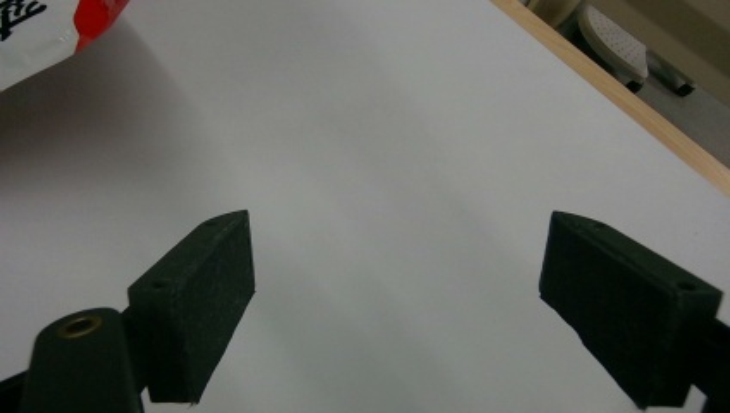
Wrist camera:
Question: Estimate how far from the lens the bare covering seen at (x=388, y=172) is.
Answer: The bare covering seen at (x=388, y=172) appears at a camera distance of 227 mm.

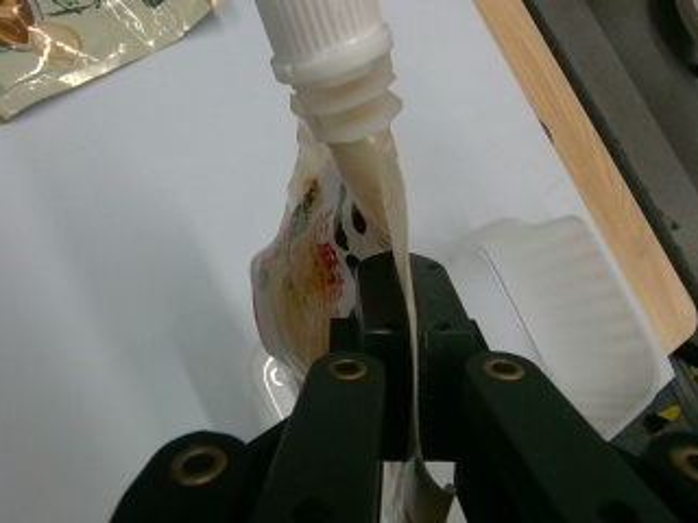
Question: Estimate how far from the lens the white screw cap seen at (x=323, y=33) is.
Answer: The white screw cap seen at (x=323, y=33) appears at a camera distance of 77 mm.

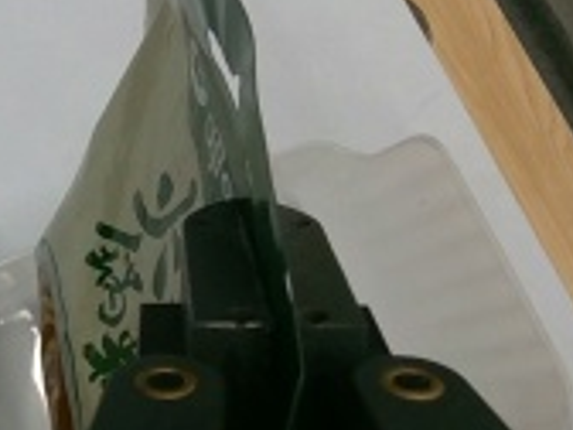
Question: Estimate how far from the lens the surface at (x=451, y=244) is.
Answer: The surface at (x=451, y=244) appears at a camera distance of 305 mm.

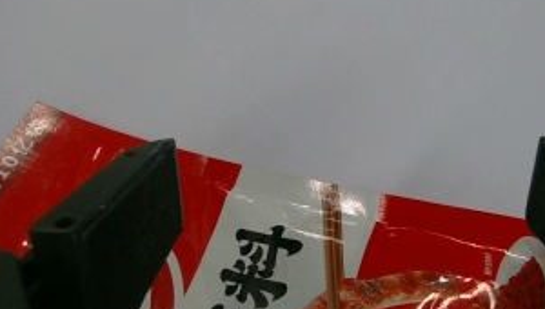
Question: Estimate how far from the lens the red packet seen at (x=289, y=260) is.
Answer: The red packet seen at (x=289, y=260) appears at a camera distance of 132 mm.

